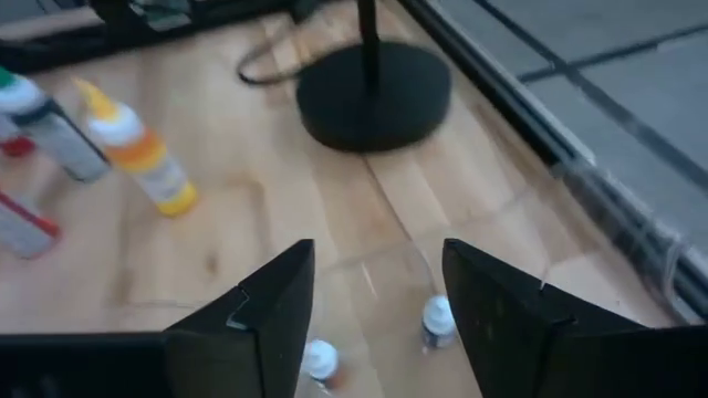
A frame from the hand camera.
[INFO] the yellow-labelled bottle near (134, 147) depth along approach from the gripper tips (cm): 14.5
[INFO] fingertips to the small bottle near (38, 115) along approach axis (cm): 19.0
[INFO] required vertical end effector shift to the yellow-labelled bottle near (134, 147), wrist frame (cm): up by 0.1
